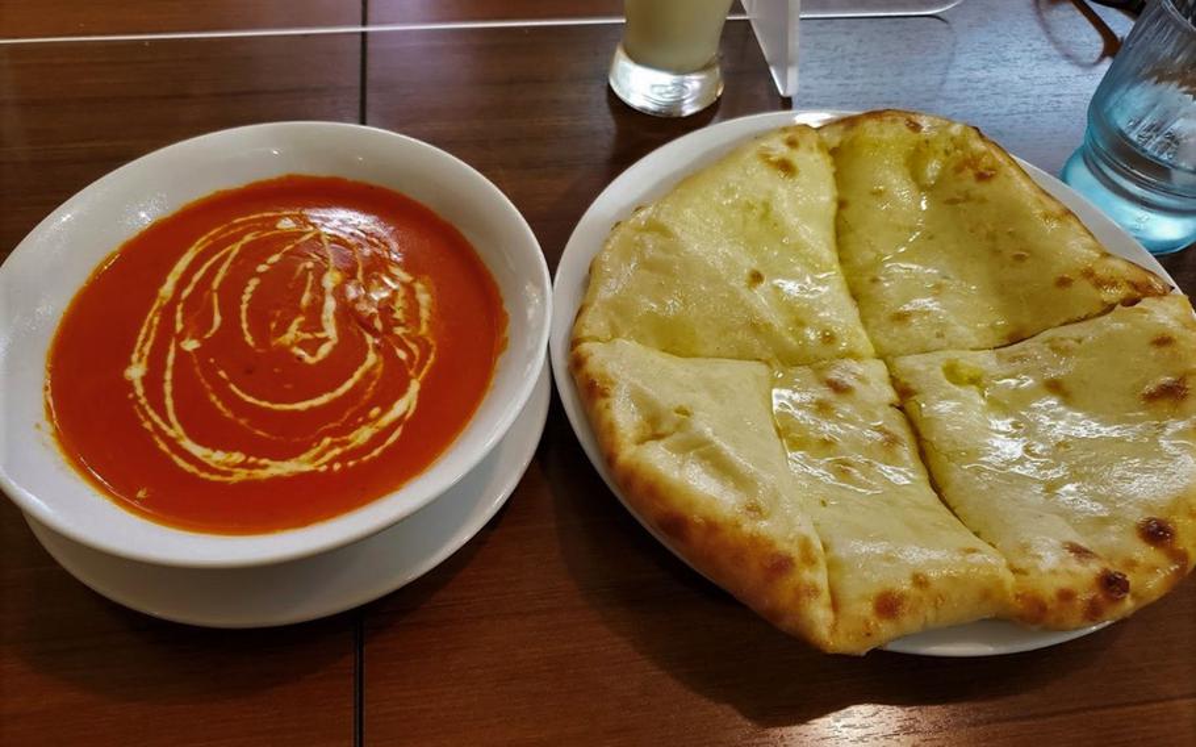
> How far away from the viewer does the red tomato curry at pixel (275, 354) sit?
Its depth is about 48.9 centimetres.
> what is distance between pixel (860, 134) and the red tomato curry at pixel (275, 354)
Roughly 28.1 centimetres.
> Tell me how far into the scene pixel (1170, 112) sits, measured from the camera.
Roughly 63.5 centimetres from the viewpoint.
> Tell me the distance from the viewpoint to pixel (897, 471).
Approximately 50.5 centimetres.
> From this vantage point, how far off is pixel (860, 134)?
60.9 centimetres, roughly.
